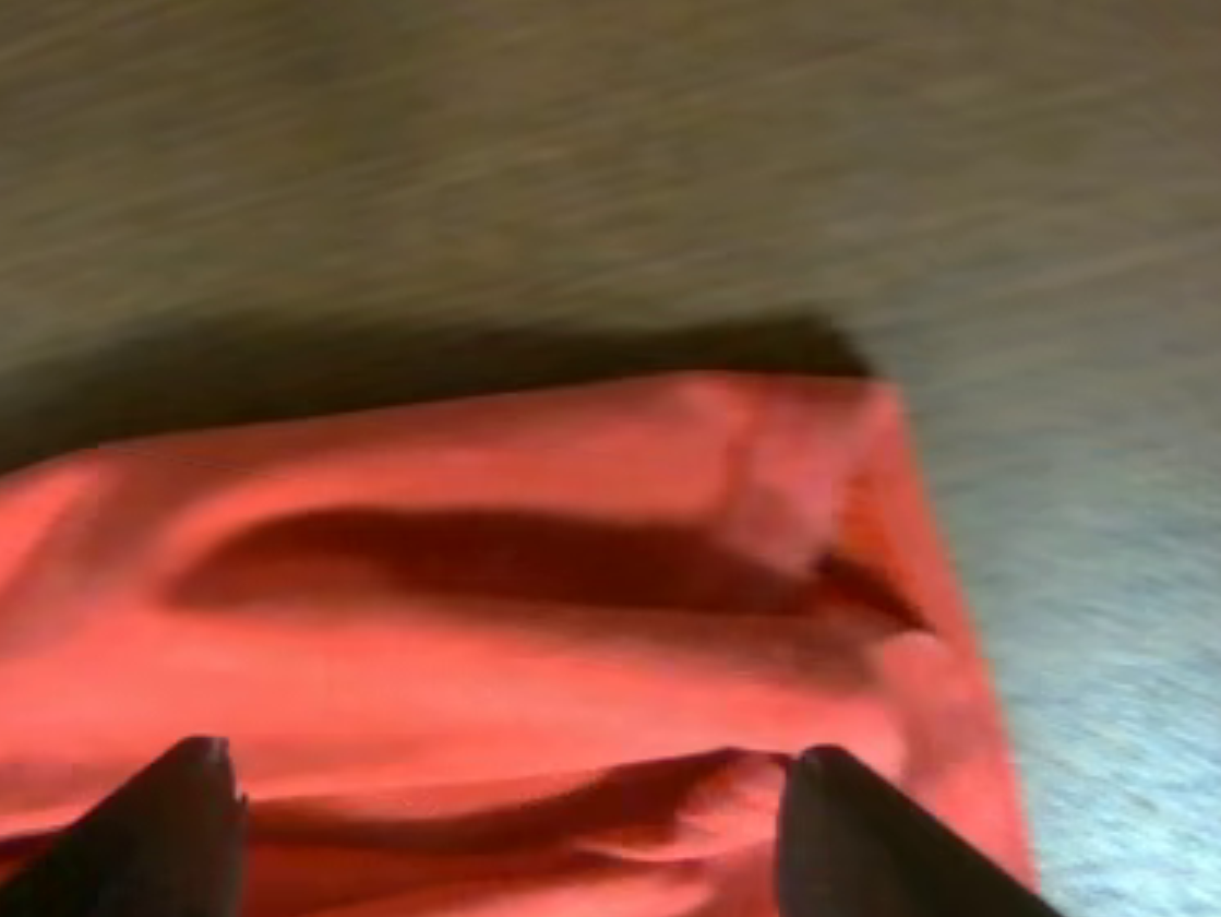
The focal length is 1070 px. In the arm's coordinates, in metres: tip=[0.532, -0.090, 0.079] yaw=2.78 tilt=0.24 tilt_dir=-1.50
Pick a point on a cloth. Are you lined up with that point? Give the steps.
Cloth: pixel (512, 610)
Spot straight below the gripper: (557, 539)
Gap right in the picture ≈ -0.006 m
Gap up in the picture ≈ -0.010 m
Picture right, in the arm's axes = (cos(yaw), sin(yaw)) = (cos(2.78), sin(2.78)) = (-0.935, 0.354)
Picture up, in the arm's axes = (-sin(yaw), cos(yaw)) = (-0.354, -0.935)
Move = gap right · picture right + gap up · picture up = -0.006 · (-0.935, 0.354) + (-0.010) · (-0.354, -0.935) = (0.009, 0.007) m
New position = tip + move = (0.532, -0.090) + (0.009, 0.007) = (0.541, -0.083) m
Length of the move = √(0.009² + 0.007²) = 0.011 m
Lined up (within 0.02 m)? 0.011 < 0.02, so yes
